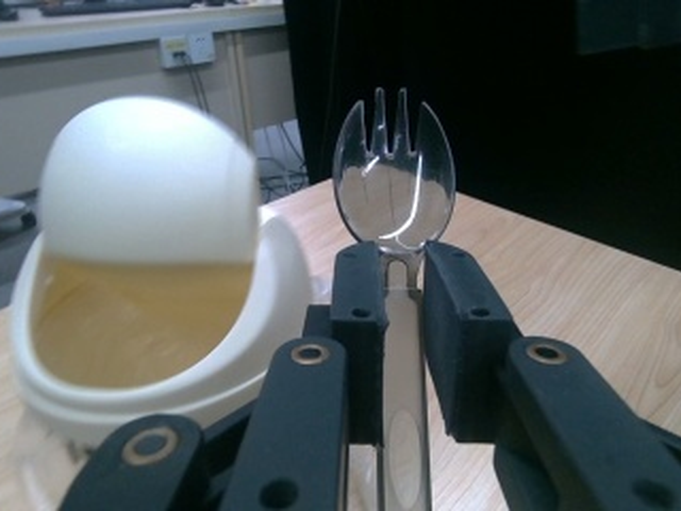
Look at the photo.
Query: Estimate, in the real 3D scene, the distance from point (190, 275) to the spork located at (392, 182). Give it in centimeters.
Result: 9.4 centimeters
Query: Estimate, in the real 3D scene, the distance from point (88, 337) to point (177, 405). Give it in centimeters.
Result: 6.6 centimeters
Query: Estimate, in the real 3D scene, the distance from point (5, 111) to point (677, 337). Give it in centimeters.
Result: 149.4 centimeters
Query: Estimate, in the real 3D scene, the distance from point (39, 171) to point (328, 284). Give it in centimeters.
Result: 123.5 centimeters
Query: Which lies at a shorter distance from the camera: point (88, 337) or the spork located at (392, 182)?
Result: The spork located at (392, 182)
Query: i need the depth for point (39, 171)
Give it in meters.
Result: 1.322 meters
